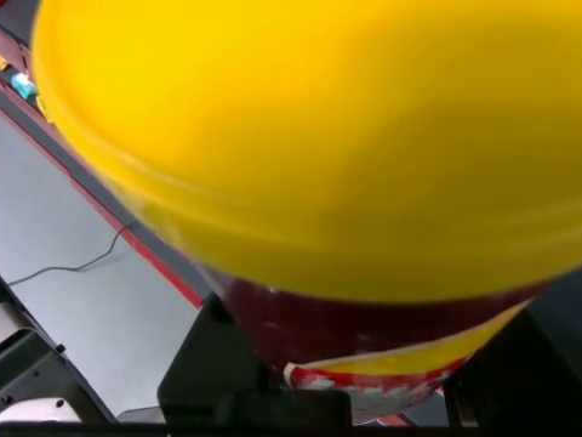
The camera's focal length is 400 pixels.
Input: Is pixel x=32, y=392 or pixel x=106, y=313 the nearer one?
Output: Pixel x=32, y=392 is the nearer one.
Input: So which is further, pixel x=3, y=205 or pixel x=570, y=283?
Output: I think pixel x=3, y=205.
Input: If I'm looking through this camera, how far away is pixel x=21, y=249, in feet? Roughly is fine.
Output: It's about 5 feet away.
